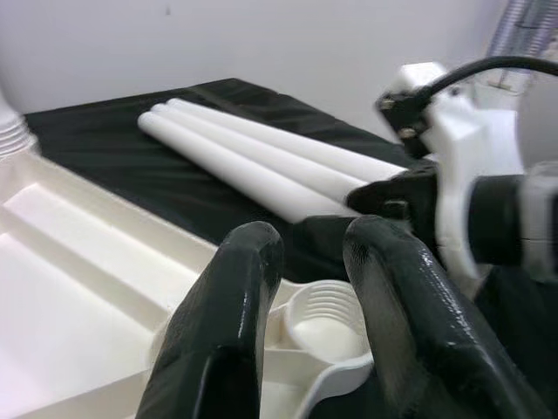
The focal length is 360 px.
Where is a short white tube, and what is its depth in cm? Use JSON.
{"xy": [280, 194], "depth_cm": 29.7}
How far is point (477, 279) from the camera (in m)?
0.178
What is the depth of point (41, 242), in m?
0.254
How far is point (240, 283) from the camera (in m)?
0.066
